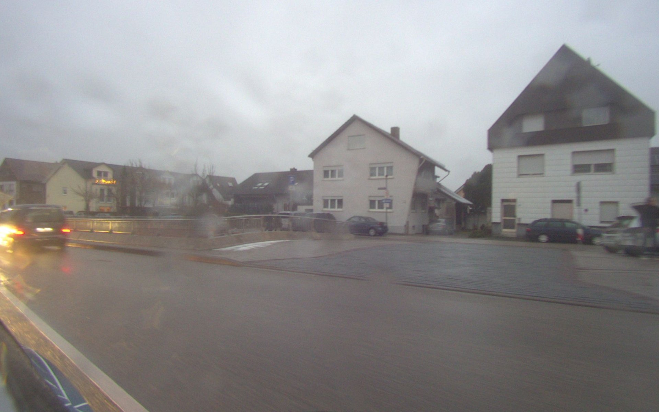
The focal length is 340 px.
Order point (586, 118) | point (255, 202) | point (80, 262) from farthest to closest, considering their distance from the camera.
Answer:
point (255, 202) → point (586, 118) → point (80, 262)

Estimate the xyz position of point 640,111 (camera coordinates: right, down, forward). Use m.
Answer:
(18.82, -5.43, 20.39)

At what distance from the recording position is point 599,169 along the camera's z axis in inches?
866

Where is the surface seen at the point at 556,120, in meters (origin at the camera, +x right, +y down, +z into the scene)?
(15.65, -5.50, 23.03)

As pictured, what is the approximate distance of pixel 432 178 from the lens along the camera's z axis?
118 ft

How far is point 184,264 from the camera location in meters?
9.69

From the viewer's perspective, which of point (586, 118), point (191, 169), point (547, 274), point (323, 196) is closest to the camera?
point (547, 274)

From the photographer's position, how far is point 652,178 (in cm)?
2018

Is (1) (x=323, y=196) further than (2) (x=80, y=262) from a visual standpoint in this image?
Yes

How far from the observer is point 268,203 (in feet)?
155

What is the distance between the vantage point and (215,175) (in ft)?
98.9

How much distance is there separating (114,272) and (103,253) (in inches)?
203

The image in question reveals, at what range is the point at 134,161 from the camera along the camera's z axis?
171 feet

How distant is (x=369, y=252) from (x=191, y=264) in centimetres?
527

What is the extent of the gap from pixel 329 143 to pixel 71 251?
2271 cm

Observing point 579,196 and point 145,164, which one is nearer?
point 579,196

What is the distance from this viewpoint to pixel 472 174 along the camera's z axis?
54.0 metres

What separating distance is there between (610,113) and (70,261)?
94.9ft

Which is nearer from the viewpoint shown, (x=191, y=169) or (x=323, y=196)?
(x=191, y=169)

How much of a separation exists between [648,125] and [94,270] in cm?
2818

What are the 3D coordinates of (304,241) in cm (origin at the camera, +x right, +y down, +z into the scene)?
(-87, 154, 1478)

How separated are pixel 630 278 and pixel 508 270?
204 centimetres

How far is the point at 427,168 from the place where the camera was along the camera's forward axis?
33.8 m
